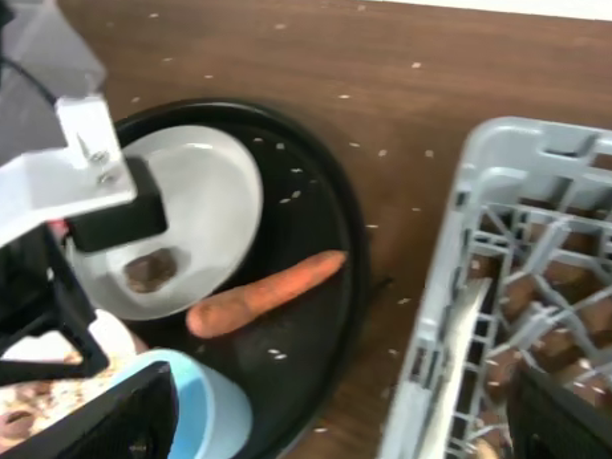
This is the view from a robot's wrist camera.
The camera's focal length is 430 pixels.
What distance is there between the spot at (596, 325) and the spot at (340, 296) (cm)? 18.1 cm or so.
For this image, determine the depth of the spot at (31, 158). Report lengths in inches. Maybe 8.2 in.
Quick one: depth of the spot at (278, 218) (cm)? Its depth is about 38.0 cm.
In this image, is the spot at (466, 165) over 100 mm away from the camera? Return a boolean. true
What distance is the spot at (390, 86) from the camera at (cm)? About 41.4 cm.
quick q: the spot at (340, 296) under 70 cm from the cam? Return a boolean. true
